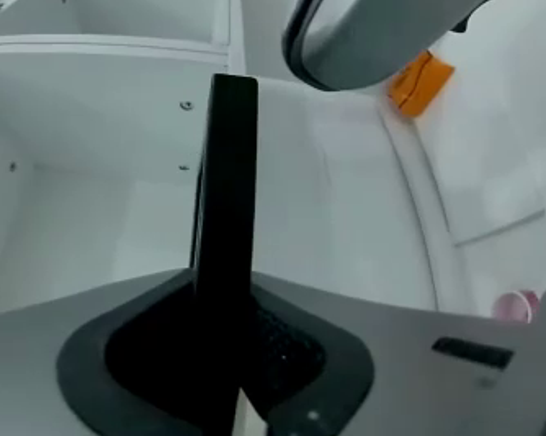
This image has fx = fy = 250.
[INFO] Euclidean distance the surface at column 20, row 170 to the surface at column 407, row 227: 70.5 centimeters
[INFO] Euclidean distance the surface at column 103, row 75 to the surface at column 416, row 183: 58.9 centimeters
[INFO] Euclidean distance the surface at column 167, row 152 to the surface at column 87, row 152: 12.7 centimeters
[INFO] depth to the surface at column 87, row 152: 28.1 centimeters
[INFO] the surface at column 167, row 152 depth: 29.8 centimeters
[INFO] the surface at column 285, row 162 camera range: 46.9 centimeters
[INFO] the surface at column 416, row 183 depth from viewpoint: 52.3 centimeters
